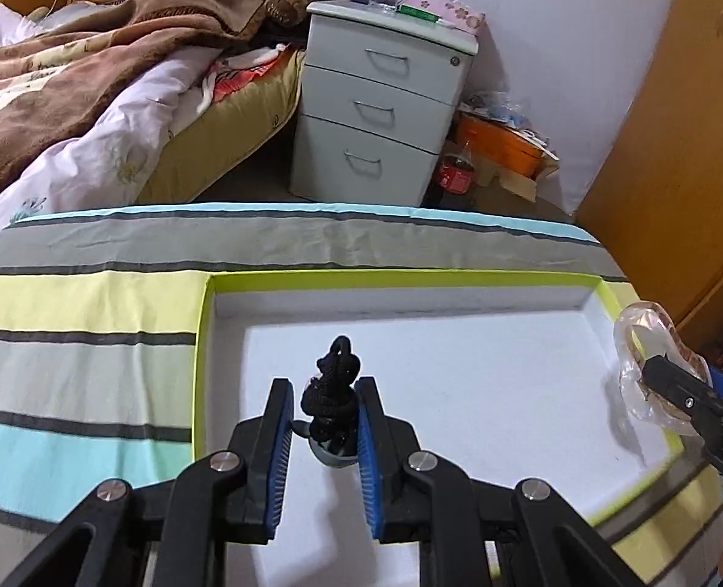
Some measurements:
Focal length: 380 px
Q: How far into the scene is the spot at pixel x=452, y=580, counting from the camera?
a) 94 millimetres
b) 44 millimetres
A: b)
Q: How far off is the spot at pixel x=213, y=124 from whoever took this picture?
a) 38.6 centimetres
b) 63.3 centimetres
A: b)
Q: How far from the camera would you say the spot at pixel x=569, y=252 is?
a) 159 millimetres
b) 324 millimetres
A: b)
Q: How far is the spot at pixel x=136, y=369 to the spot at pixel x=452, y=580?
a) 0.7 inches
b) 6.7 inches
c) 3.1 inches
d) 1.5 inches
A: b)
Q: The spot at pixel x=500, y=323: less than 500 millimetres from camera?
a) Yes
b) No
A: a)
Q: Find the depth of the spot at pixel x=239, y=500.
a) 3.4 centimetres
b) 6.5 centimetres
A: b)
